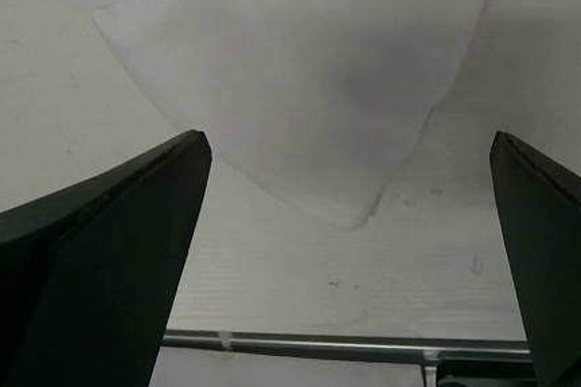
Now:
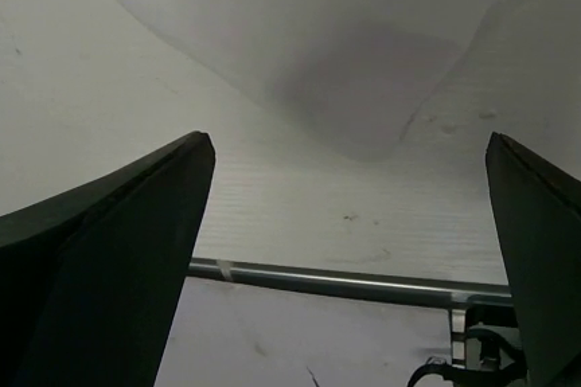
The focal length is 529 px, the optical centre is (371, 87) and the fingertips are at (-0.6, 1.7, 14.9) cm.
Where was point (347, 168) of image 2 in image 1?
[331, 239]
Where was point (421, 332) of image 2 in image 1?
out of view
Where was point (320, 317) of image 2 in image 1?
[309, 382]
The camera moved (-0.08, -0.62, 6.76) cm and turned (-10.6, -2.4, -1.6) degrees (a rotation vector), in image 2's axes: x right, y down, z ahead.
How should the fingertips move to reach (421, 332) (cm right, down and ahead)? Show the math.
Same point in image 1: out of view, so can't triangulate
Depth by eye ≈ 28.2 cm
Right of the camera = (x - centre x) · depth / focal length = (421 - 371) · 28.2 / 529 = 2.7 cm
Down from the camera = (y - centre y) · depth / focal length = (332 - 87) · 28.2 / 529 = 13.1 cm
Offset = (right, down, depth) - fingertips = (2.7, 13.1, 28.2) - (-0.6, 1.7, 14.9) = (3.3, 11.4, 13.3) cm
Is that point where the fingertips would close? no
